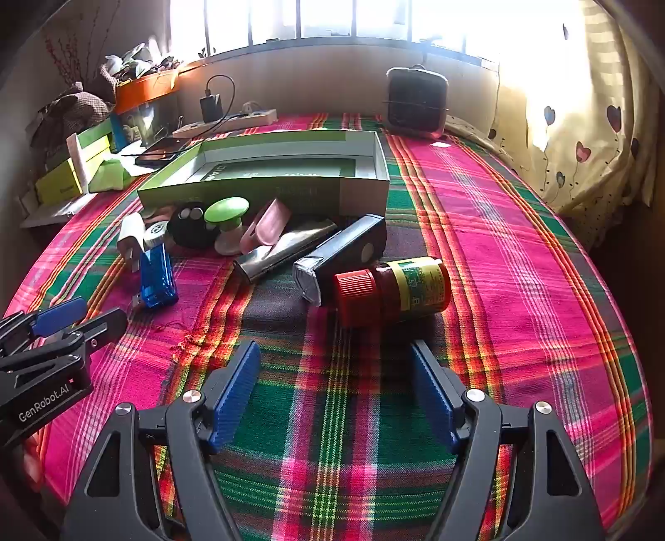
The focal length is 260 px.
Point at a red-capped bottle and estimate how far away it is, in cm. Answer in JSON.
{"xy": [391, 291], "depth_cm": 11.6}
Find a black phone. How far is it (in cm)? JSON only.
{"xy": [162, 152], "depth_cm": 35.0}
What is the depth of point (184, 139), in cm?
42.5
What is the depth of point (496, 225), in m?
0.20
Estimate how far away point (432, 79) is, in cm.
31.1
